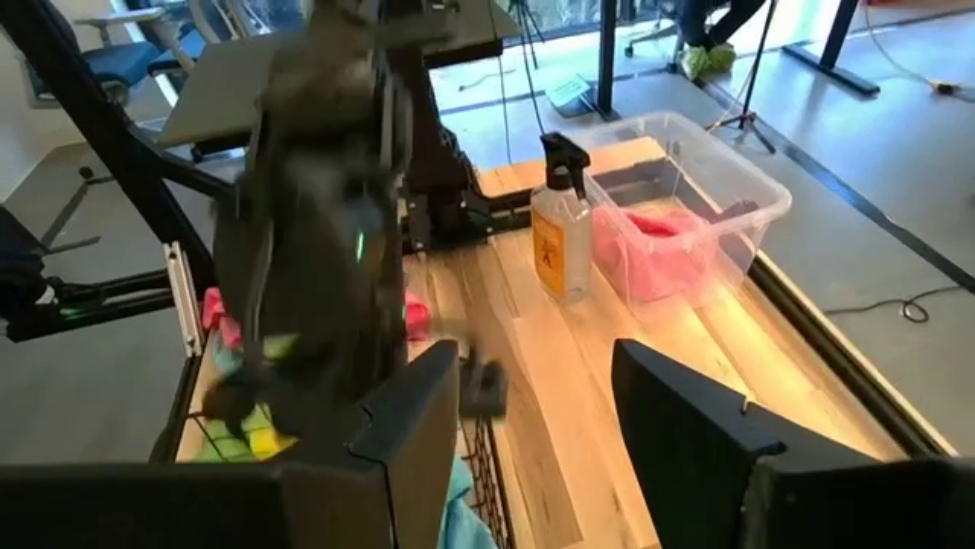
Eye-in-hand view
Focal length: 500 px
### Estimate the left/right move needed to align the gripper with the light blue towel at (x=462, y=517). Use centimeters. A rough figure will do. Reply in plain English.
Measured left/right from the fingertips, the light blue towel at (x=462, y=517) sits 4 cm left.

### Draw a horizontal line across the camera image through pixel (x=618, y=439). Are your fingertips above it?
Yes.

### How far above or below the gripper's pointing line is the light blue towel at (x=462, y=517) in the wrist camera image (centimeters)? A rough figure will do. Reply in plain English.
Relative to where the jaws point in the wrist view, the light blue towel at (x=462, y=517) is 28 cm down.

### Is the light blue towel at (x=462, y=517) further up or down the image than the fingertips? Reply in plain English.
In the image, the light blue towel at (x=462, y=517) appears further down.

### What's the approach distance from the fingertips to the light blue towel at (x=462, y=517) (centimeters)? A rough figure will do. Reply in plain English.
Along the gripper's pointing direction, the light blue towel at (x=462, y=517) lies ahead of the fingertips by 22 cm.

